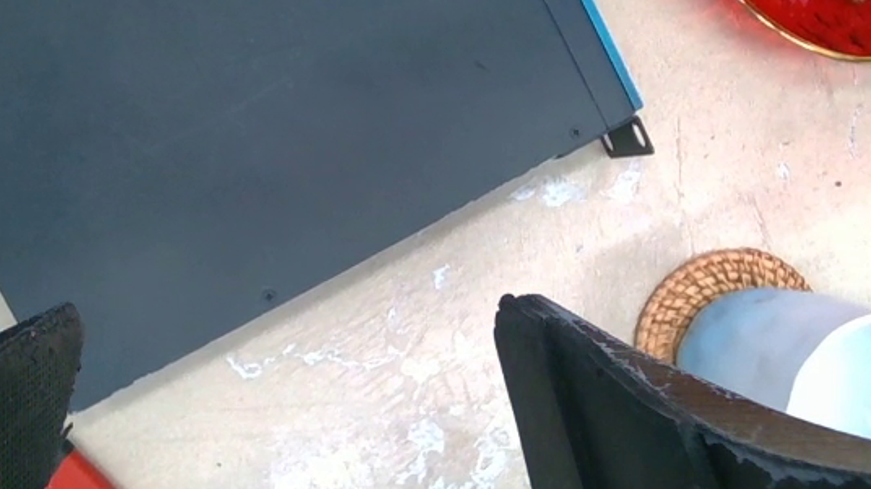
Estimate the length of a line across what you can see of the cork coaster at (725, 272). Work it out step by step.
Real span ≈ 8.7 cm
Opposite edges: (635, 336), (779, 259)
Apparent span = √((779 - 635)² + (336 - 259)²) = 163 px
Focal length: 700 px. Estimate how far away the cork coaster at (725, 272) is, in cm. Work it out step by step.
Distance = focal length · real span / apparent span = 700 · 8.7 / 163 = 37.4 cm
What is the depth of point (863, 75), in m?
0.37
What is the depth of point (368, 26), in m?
0.30
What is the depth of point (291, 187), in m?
0.30
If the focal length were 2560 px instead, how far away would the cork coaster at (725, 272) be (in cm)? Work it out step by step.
Distance = focal length · real span / apparent span = 2560 · 8.7 / 163 = 136.6 cm
